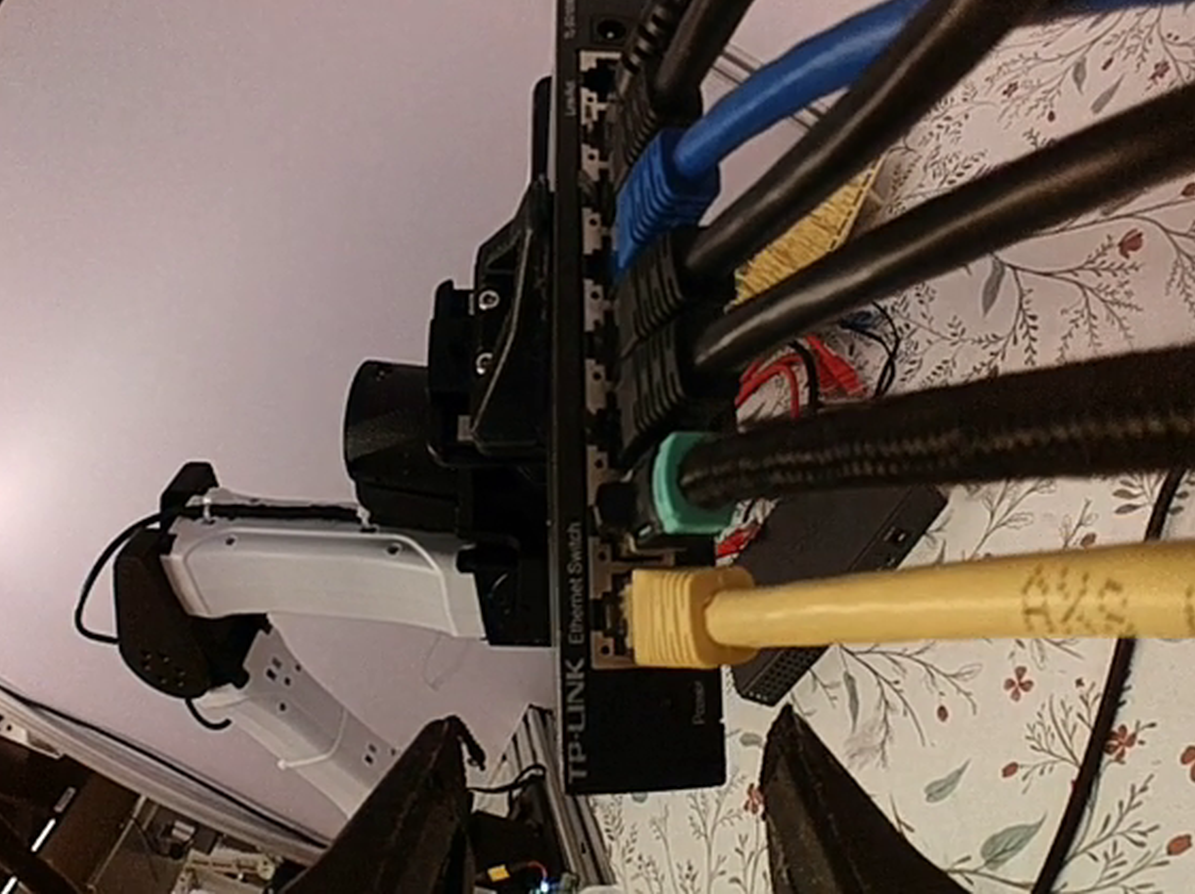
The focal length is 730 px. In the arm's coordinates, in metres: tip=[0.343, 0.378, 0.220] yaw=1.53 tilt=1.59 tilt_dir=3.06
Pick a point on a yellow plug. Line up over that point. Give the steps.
Yellow plug: at (674, 618)
Going straight down, the gripper lands at: (662, 766)
Gap right in the image ≈ 0.029 m
Gap up in the image ≈ -0.005 m (measured in the arm's xy plane; from this camera angle, the point appears above the landing spot)
Image right, in the arm's axes = (cos(yaw), sin(yaw)) = (cos(1.53), sin(1.53)) = (0.041, 0.999)
Image up, in the arm's axes = (-sin(yaw), cos(yaw)) = (-0.999, 0.041)
Move = gap right × image right + gap up × image up = 0.029 × (0.041, 0.999) + (-0.005) × (-0.999, 0.041) = (0.006, 0.029) m
Target = tip + move = (0.343, 0.378) + (0.006, 0.029) = (0.349, 0.407) m
Length of the move = √(0.006² + 0.029²) = 0.030 m
Lined up already (within 0.02 m)? 0.030 ≥ 0.02, so no
